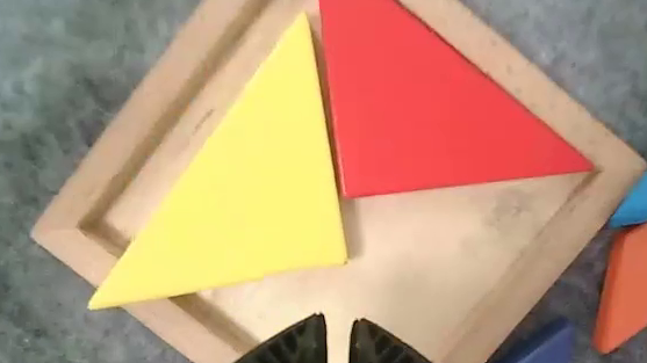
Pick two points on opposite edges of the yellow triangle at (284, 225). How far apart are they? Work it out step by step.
True size ≈ 5.0 cm
Endpoints: (193, 159), (338, 265)
Size in pixels = √((338 - 193)² + (265 - 159)²) = 180 px
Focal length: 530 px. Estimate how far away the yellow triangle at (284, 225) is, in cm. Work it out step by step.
Distance from the camera = focal length · true size / size in pixels = 530 · 5.0 / 180 = 14.7 cm
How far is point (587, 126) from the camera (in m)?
0.144
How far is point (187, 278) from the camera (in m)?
0.149
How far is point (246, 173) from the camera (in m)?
0.145
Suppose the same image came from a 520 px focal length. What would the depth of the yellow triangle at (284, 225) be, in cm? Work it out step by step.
Distance from the camera = focal length · true size / size in pixels = 520 · 5.0 / 180 = 14.4 cm
